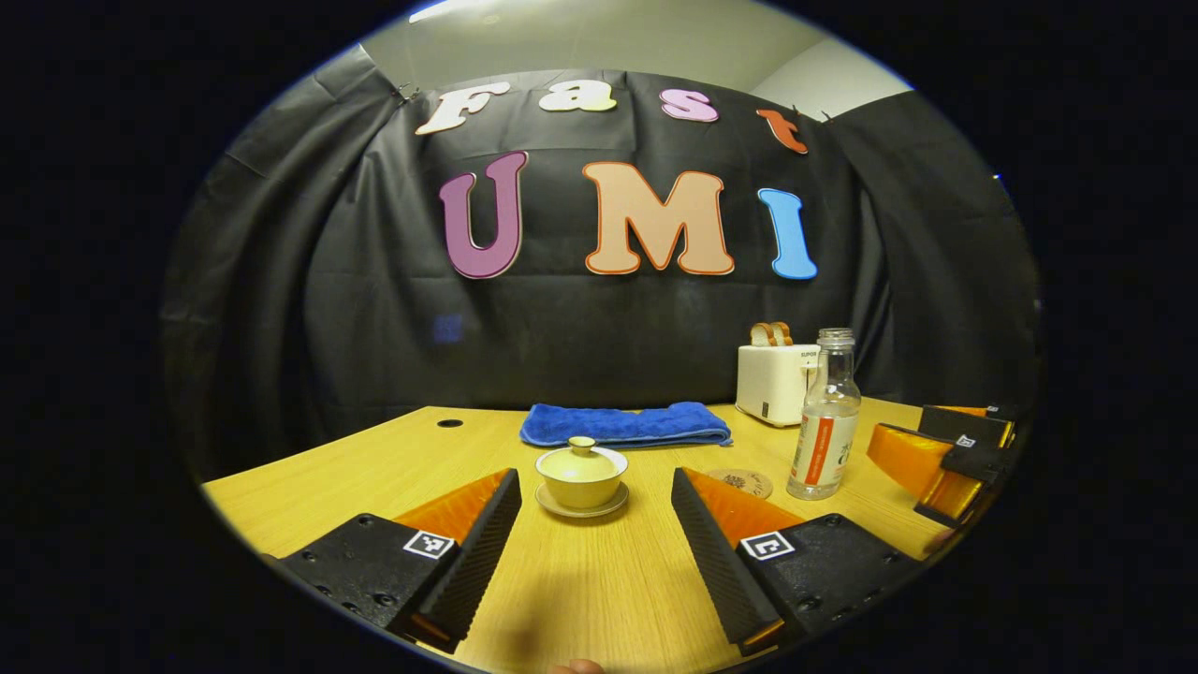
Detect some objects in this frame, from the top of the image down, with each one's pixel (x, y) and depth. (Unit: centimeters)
1. beige letter M: [626, 201]; 57.6 cm
2. blue letter I: [793, 260]; 61.0 cm
3. purple letter U: [472, 261]; 60.3 cm
4. white toaster: [773, 382]; 45.4 cm
5. clear glass bottle: [831, 407]; 20.4 cm
6. blue towel: [688, 422]; 43.0 cm
7. round brown coaster: [755, 483]; 26.7 cm

